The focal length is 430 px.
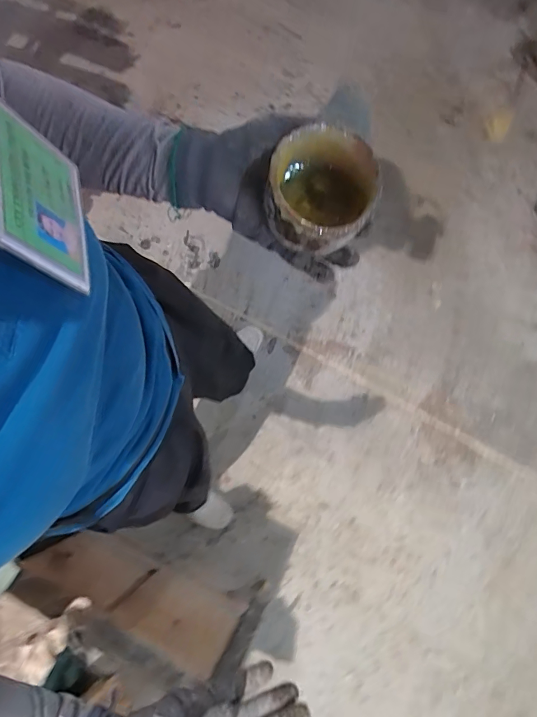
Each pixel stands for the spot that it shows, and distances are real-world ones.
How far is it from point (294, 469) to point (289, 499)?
8.6 centimetres

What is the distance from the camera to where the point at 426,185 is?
4.832ft

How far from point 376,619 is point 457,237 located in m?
1.21

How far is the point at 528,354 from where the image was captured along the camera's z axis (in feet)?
4.50

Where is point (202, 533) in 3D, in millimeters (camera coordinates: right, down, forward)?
(-185, 491, 1202)

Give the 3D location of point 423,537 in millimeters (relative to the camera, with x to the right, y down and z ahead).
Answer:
(446, 516, 1231)

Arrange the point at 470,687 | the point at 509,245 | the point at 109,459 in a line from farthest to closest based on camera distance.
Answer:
the point at 509,245
the point at 470,687
the point at 109,459

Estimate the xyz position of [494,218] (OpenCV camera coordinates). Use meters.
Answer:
(0.755, -0.466, 1.438)

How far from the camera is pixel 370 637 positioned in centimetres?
114.5

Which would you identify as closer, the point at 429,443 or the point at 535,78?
the point at 429,443

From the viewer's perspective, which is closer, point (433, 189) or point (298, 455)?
point (298, 455)

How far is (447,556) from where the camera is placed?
3.955ft

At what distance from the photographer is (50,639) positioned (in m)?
0.65

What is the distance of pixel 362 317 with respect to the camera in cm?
138.3

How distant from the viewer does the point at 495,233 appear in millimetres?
1438

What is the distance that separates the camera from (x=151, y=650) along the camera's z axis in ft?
2.33

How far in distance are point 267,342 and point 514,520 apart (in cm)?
87.5

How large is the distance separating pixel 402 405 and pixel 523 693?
2.638 feet

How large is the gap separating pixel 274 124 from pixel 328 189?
0.06 metres

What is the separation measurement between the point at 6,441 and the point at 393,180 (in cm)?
155.1

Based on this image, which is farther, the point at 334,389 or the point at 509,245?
the point at 509,245

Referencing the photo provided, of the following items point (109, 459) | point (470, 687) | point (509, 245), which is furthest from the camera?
point (509, 245)

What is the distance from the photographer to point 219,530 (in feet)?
4.02
